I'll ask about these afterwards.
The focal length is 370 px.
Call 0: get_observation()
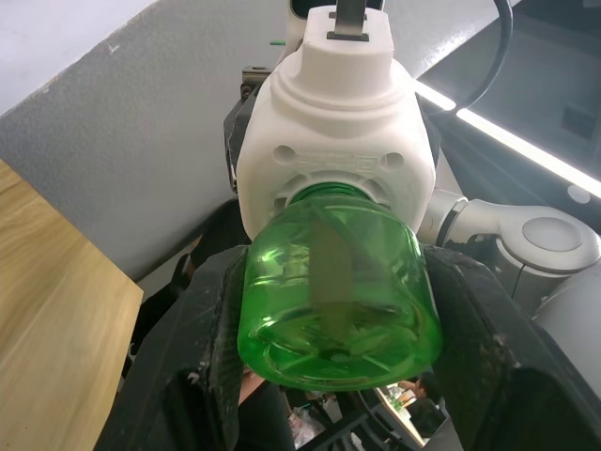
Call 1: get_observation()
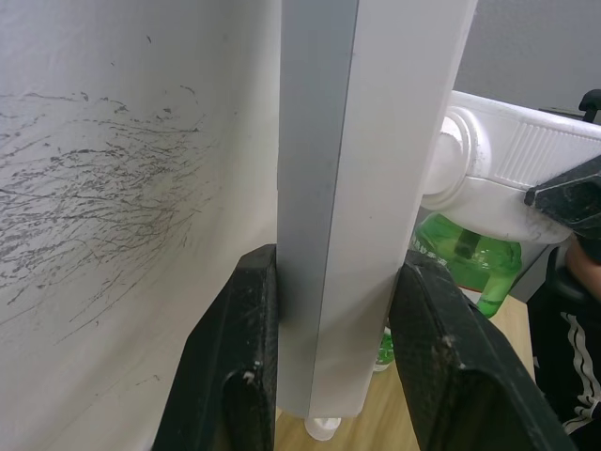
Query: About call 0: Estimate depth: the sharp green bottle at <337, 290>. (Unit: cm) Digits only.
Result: 6.8
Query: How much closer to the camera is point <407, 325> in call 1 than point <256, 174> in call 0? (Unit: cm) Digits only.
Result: 2.0
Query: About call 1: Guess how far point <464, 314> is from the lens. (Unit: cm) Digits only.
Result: 6.6
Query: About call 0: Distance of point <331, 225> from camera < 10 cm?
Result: Yes
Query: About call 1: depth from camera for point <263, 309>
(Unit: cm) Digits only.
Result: 6.8
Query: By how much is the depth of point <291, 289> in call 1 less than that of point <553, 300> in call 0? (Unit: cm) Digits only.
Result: 15.4
